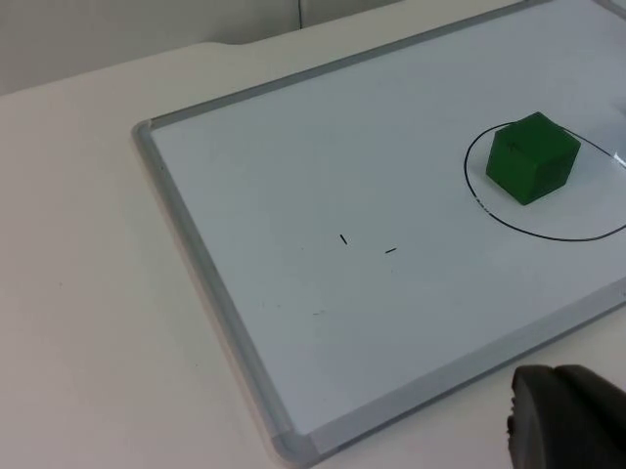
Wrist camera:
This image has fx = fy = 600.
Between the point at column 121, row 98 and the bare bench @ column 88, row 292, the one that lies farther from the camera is the point at column 121, row 98.
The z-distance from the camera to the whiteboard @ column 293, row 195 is 0.54 m.
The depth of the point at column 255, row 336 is 0.45 m.
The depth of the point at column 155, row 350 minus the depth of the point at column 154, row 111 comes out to -0.19 m.
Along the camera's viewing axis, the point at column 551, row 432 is 0.09 m out.
